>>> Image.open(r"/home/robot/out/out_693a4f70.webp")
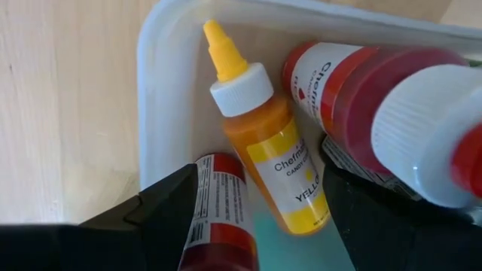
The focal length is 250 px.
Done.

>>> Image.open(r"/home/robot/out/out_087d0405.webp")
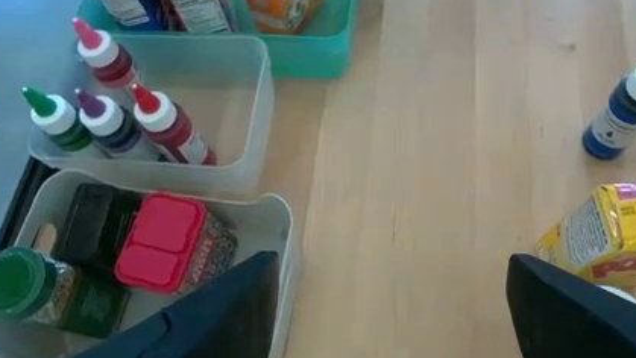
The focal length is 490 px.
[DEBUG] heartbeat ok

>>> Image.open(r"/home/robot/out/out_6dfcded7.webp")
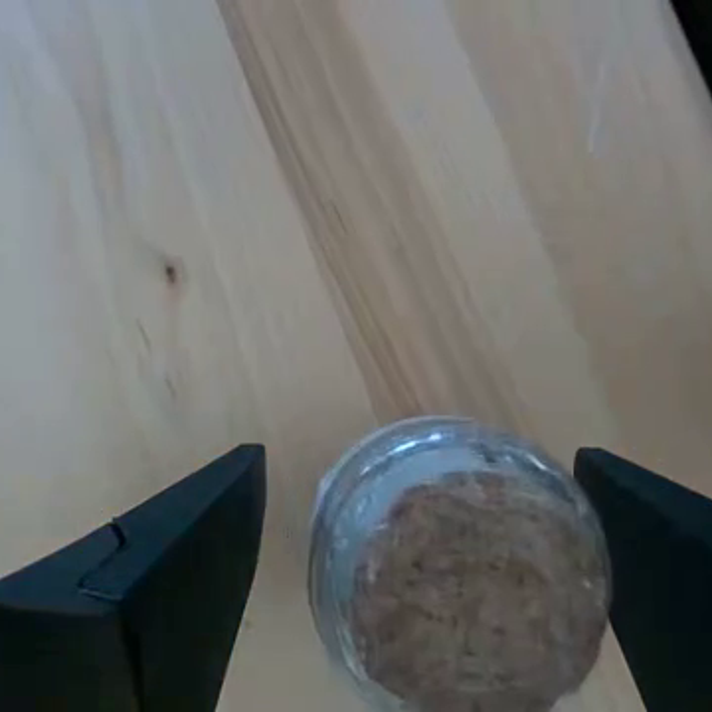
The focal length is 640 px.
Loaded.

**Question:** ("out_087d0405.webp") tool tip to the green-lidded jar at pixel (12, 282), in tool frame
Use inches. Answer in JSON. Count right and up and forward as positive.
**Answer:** {"right_in": -8.5, "up_in": -4.0, "forward_in": 6.5}

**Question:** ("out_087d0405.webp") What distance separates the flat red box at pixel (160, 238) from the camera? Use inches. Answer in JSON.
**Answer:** {"value_in": 13.0}

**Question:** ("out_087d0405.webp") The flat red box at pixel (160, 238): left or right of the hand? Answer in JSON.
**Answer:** {"value": "left"}

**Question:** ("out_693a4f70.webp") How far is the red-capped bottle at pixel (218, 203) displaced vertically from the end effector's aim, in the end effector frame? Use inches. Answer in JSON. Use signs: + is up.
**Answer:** {"up_in": -0.4}

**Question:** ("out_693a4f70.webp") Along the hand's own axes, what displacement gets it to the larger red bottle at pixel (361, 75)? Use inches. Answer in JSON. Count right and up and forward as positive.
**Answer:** {"right_in": 0.9, "up_in": 1.9, "forward_in": -1.1}

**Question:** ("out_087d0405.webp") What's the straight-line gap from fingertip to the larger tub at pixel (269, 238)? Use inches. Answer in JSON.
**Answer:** {"value_in": 12.1}

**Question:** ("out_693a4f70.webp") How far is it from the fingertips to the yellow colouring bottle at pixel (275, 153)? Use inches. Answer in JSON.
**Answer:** {"value_in": 0.5}

